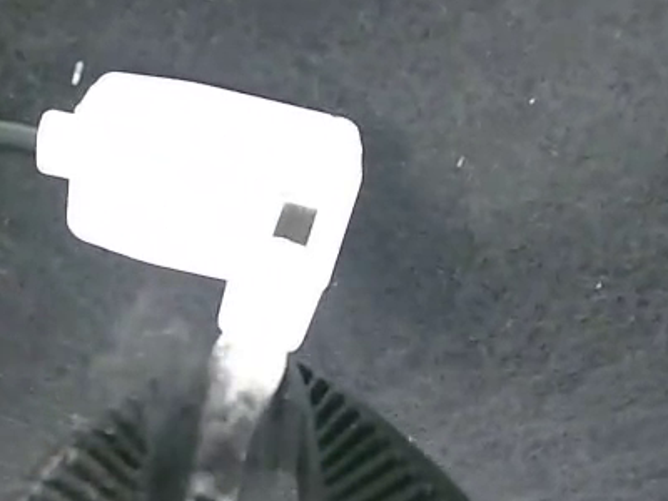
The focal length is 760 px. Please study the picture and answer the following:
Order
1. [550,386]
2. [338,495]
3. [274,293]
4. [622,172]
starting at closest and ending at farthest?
1. [338,495]
2. [274,293]
3. [622,172]
4. [550,386]

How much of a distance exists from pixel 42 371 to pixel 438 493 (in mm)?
112

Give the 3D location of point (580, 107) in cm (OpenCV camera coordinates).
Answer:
(4.2, -2.5, 13.6)

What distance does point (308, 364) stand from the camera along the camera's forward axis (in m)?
0.171

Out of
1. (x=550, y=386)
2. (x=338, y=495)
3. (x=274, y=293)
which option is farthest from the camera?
(x=550, y=386)

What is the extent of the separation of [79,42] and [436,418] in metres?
0.113

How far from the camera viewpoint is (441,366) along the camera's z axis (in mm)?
170

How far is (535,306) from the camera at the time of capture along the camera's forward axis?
16.0 centimetres

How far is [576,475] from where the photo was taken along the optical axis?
188mm

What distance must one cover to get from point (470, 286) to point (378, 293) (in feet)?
0.062

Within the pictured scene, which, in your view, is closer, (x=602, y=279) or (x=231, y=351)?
(x=231, y=351)

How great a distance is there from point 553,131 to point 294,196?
0.048m

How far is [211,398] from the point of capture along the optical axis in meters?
0.122

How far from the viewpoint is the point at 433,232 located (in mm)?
151

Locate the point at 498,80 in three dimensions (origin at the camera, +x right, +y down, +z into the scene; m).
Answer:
(0.028, -0.029, 0.134)

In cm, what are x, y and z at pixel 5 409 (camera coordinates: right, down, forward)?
(-8.1, 4.0, 18.2)

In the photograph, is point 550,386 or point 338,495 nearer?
point 338,495

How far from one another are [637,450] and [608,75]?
94 mm

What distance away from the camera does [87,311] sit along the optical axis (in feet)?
0.540

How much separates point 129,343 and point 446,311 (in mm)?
71

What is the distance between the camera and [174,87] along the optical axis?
131mm

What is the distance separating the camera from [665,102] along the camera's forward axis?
0.444 ft
